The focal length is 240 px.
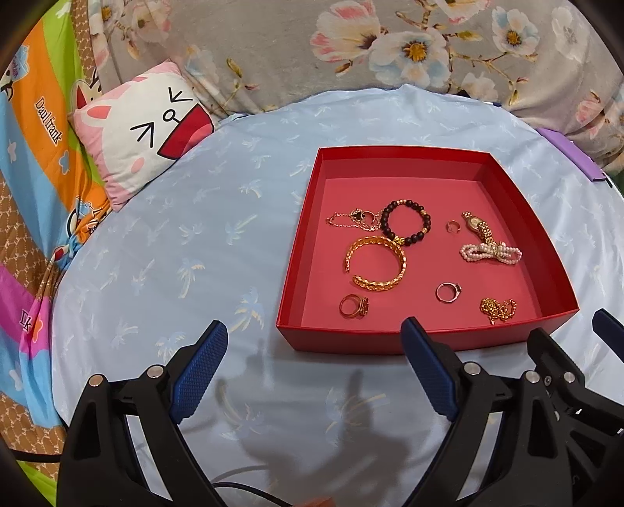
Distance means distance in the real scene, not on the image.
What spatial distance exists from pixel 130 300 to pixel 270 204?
23.4 centimetres

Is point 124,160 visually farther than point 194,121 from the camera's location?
No

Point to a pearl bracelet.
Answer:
(472, 253)

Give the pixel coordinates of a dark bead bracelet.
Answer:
(390, 232)

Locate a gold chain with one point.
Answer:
[497,309]

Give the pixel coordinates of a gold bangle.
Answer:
[399, 269]

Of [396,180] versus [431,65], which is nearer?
[396,180]

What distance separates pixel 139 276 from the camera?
10.64 inches

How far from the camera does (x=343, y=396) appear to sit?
6.00 inches

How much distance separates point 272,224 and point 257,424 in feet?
0.711

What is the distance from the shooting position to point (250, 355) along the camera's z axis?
0.185m

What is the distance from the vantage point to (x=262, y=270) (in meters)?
0.243

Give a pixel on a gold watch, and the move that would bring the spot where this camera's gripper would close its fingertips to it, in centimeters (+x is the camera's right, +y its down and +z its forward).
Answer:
(481, 228), offset (18.3, -6.2, 8.1)

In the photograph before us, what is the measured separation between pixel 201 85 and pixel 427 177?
2.209 feet

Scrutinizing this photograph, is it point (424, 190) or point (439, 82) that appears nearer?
point (424, 190)

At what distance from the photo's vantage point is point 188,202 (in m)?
0.362

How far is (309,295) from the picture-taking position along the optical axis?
21.1 cm

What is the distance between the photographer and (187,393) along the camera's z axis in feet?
0.218

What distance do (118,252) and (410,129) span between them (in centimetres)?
59.4

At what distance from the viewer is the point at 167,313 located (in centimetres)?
22.4

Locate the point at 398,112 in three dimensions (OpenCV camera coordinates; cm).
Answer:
(19.3, -31.6, 44.7)

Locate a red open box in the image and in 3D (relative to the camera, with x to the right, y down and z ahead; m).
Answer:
(296,249), at (-0.012, -0.003, 0.187)

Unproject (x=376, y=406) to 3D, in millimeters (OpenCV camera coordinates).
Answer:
(46, 109, 142)
